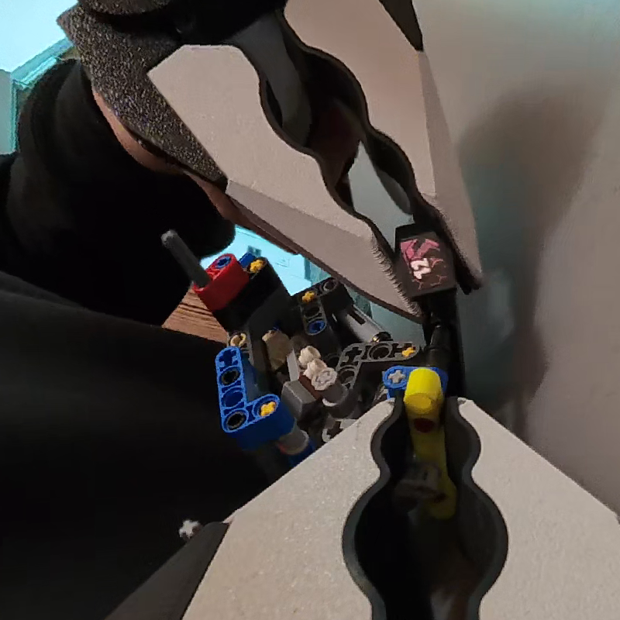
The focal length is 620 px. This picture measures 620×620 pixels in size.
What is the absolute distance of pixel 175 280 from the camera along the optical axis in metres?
0.40

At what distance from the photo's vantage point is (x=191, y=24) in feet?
0.68

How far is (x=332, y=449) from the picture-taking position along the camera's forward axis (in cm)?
11.0

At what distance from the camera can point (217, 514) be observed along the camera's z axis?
239 mm

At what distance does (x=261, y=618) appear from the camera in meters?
0.07

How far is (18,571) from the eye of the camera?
18.8 centimetres

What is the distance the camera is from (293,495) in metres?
0.10

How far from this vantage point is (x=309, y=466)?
0.10 metres
